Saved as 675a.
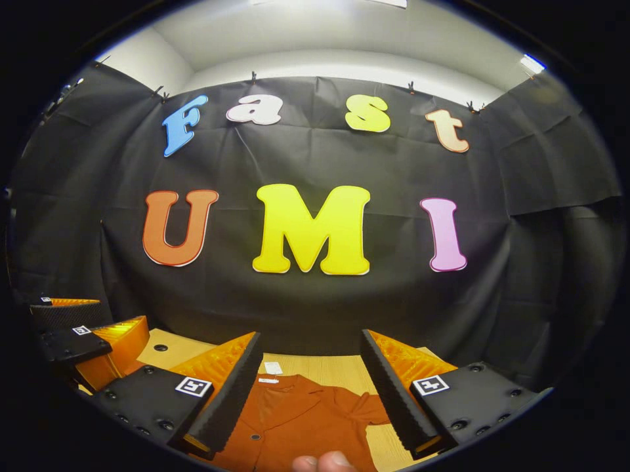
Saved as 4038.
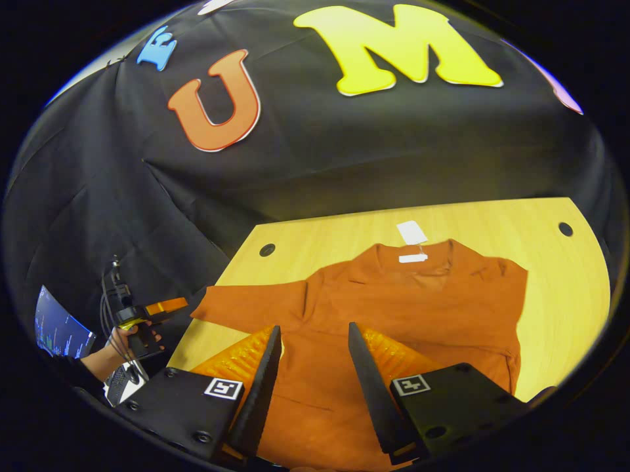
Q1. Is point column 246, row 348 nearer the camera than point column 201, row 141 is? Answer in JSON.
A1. {"result": true}

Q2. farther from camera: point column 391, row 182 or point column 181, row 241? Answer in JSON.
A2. {"result": "point column 181, row 241"}

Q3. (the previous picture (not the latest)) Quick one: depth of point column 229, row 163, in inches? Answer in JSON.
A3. {"result_in": 24.8}

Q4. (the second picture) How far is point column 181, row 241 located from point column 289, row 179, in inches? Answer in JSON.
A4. {"result_in": 21.1}

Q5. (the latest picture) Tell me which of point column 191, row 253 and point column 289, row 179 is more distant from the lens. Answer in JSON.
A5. {"result": "point column 191, row 253"}

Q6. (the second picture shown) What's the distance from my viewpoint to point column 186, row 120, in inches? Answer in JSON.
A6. {"result_in": 16.4}

